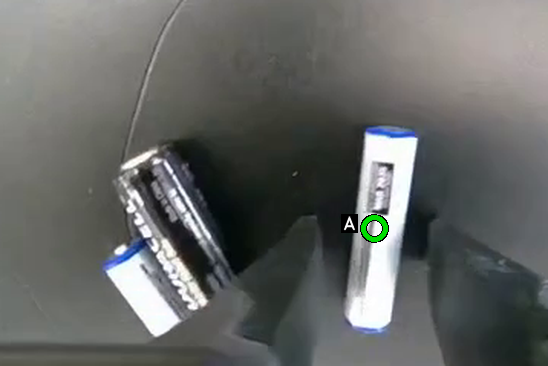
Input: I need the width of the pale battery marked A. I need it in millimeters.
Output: 10 mm
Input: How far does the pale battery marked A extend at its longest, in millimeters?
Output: 44 mm
